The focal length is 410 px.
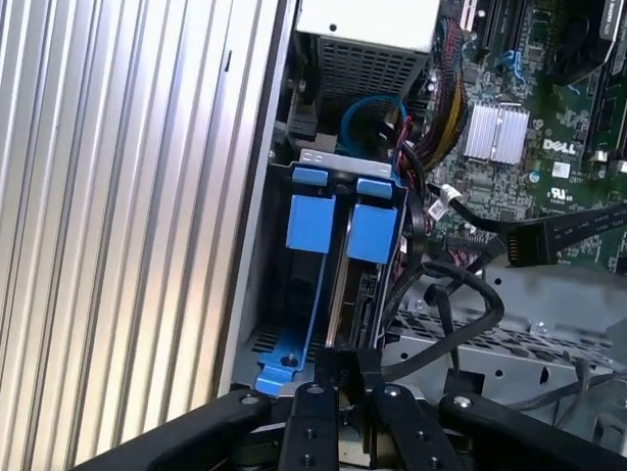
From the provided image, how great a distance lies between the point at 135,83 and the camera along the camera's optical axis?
34.8cm

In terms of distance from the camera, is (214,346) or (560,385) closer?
(560,385)

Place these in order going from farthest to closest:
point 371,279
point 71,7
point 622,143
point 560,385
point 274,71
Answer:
point 71,7 > point 622,143 > point 560,385 > point 371,279 > point 274,71

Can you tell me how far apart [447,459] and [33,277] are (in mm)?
391

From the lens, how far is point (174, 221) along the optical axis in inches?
13.88

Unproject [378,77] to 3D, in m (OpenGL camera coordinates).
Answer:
(0.035, 0.084, -0.216)

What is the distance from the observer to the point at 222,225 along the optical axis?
1.157 ft

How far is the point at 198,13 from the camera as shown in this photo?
347 mm

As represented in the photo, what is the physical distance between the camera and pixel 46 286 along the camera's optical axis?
0.35 meters

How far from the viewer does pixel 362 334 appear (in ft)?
0.66

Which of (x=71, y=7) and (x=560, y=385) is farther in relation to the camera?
(x=71, y=7)

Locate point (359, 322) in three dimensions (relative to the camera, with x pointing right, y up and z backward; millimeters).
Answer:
(23, -43, -200)

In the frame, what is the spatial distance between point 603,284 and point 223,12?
39.7cm

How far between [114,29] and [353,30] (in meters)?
0.27

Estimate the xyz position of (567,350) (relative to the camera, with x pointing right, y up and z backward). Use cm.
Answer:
(18.7, -8.5, -29.4)

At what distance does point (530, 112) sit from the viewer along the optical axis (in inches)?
12.55

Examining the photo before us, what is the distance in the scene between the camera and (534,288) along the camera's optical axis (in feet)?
1.11

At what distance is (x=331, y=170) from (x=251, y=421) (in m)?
0.12

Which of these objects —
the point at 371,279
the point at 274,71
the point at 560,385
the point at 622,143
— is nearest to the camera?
the point at 274,71

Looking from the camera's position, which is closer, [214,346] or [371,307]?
[371,307]

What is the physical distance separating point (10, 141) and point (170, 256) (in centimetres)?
17.3

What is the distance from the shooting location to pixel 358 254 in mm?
194

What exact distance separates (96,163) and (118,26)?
121 millimetres
